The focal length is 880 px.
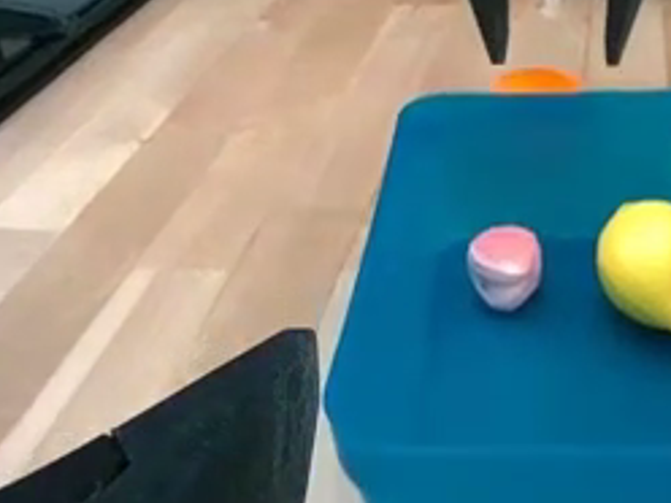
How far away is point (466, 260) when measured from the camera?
36.3 cm

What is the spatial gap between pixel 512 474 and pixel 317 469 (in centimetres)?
10.3

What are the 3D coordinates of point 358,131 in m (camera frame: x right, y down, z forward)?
(0.014, -0.066, 0.479)

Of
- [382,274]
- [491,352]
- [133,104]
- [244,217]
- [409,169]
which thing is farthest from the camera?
[133,104]

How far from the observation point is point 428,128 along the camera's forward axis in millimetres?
351

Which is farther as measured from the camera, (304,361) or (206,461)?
(304,361)

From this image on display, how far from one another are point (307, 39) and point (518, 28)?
5.59 inches

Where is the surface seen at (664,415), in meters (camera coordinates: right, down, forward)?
(0.110, 0.055, 0.282)

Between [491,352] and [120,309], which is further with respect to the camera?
[120,309]

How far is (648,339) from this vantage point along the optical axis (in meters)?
0.31

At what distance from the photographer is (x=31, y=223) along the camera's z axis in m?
0.44

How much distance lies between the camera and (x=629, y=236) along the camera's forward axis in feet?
0.99

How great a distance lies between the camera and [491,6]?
41.1cm

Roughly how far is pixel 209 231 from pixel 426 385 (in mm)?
150

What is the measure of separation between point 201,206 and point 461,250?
0.449 feet

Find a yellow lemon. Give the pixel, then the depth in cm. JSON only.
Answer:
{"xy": [661, 266], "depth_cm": 29.2}

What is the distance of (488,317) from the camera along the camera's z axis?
33.4 centimetres

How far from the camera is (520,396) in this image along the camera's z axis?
299 millimetres

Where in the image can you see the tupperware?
(556, 431)
